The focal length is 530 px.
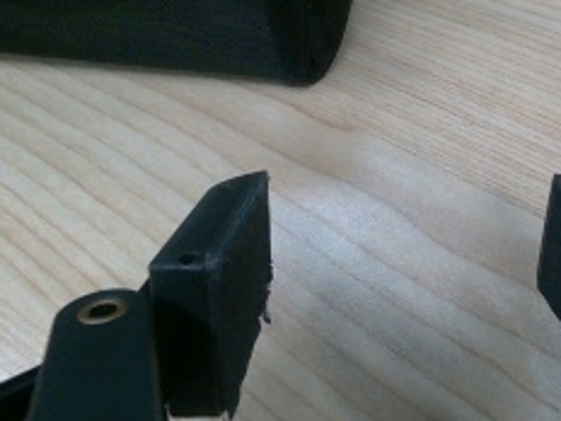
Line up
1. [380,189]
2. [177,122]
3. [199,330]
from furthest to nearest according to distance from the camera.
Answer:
[177,122] → [380,189] → [199,330]

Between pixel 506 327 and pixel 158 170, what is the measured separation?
0.319ft

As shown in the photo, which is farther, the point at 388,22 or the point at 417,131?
the point at 388,22

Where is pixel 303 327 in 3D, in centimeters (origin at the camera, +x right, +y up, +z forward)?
(0.6, -2.6, 11.8)

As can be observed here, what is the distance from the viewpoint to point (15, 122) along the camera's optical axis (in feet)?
0.54

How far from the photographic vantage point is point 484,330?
0.11 m

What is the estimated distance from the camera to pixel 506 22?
15.6cm

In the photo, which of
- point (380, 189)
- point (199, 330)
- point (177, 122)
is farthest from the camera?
point (177, 122)

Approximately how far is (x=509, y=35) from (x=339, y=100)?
0.06 m

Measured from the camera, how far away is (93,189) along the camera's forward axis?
148 mm

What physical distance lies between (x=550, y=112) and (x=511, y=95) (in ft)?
0.04

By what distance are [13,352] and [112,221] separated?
36mm

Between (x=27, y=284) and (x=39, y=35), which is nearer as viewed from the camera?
(x=27, y=284)

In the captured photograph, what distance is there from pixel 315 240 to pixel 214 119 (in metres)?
0.05

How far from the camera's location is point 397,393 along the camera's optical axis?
0.11 metres

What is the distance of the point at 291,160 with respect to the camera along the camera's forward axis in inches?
5.59

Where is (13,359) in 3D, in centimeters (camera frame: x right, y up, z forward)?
(-5.9, -3.3, 12.7)

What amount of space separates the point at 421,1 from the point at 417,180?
0.233ft

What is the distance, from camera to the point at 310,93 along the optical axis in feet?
0.50

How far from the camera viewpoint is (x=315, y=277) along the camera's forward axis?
12.4 cm

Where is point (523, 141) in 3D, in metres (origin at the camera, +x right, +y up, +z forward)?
(0.065, 0.018, 0.133)

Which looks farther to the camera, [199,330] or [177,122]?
[177,122]

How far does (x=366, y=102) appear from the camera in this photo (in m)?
0.15
